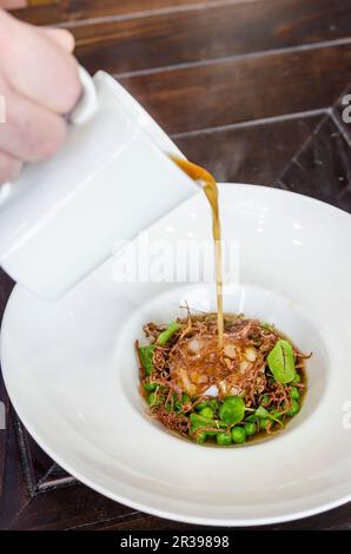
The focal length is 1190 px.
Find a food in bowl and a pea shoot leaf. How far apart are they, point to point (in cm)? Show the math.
Food in bowl: at (220, 378), depth ~ 80.1 cm
Pea shoot leaf: at (282, 362), depth ~ 80.5 cm
Offset across the image ~ 4.3 cm
Depth offset = 80.5 - 80.1 = 0.4 cm
Distance = sqrt(offset across the image**2 + depth offset**2) = sqrt(4.3**2 + 0.4**2) = 4.3 cm
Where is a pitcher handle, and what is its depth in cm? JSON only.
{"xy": [85, 100], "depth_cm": 61.9}
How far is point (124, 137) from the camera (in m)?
0.634
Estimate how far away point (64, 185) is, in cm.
64.0
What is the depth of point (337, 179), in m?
0.906
